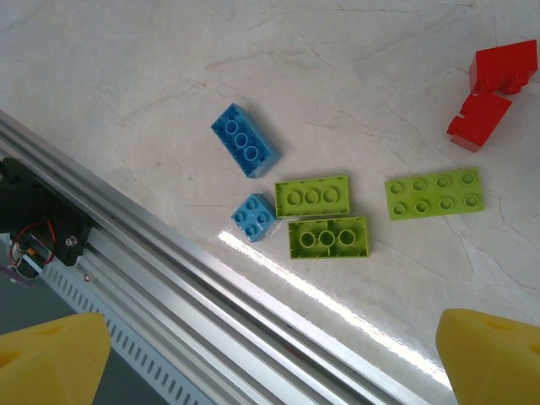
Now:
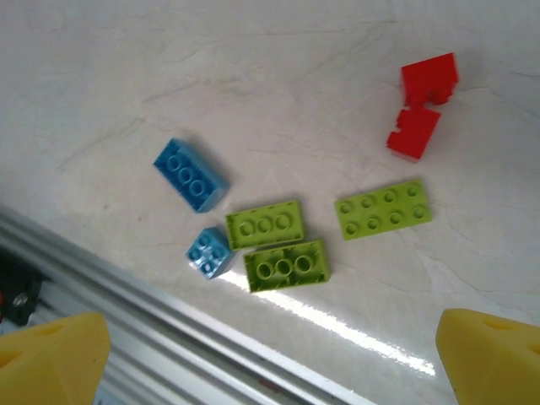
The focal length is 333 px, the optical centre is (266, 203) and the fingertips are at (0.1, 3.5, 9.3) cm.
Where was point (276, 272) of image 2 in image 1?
[318, 243]
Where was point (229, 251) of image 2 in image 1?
[273, 218]
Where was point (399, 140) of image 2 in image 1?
[462, 126]
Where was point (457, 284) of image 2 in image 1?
[501, 277]
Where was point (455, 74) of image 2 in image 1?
[535, 62]
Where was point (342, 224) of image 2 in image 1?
[390, 204]
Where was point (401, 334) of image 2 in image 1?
[434, 319]
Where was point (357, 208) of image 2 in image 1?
[407, 190]
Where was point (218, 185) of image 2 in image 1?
[272, 153]
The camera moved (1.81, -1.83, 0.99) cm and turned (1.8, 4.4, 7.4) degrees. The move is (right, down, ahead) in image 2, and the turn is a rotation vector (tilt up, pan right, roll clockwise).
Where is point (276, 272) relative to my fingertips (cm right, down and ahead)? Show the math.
Same point in image 1: (318, 243)
Lens distortion: small
Without the rotation = (318, 243) rotated by (-1.8, -4.4, -7.4) degrees = (298, 248)
Shift in y = 248 - 272 = -24 px
Pixels from centre = 248 - 203 = 45 px
Depth = (focal length × move down - pixels from centre × move ahead) / shift = (333 × (-1.83) - 45 × 0.99) / (-24) = (-609.39 - 44.55) / (-24) = -653.94 / (-24) = 27.2 cm
Right of the camera = (x - centre x) × depth / focal length = (276 - 266) × 27.2 / 333 = 0.8 cm
Down from the camera = (y - centre y) × depth / focal length = (272 - 203) × 27.2 / 333 = 5.6 cm
Offset = (right, down, depth) - fingertips = (0.8, 5.6, 27.2) - (0.1, 3.5, 9.3) = (0.7, 2.1, 17.9) cm
If I closed now, would that point be between the fingertips? no
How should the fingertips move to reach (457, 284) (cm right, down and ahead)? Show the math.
Same point in image 1: (501, 277)
Lens distortion: small
Without the rotation = (501, 277) rotated by (-1.8, -4.4, -7.4) degrees = (474, 256)
Shift in y = 256 - 284 = -28 px
Pixels from centre = 256 - 203 = 53 px
Depth = (focal length × move down - pixels from centre × move ahead) / shift = (333 × (-1.83) - 53 × 0.99) / (-28) = (-609.39 - 52.47) / (-28) = -661.86 / (-28) = 23.6 cm
Right of the camera ≈ 13.8 cm
Down from the camera ≈ 5.8 cm
Offset = (right, down, depth) - fingertips = (13.8, 5.8, 23.6) - (0.1, 3.5, 9.3) = (13.7, 2.3, 14.3) cm
If I closed now, would that point be between the fingertips? no
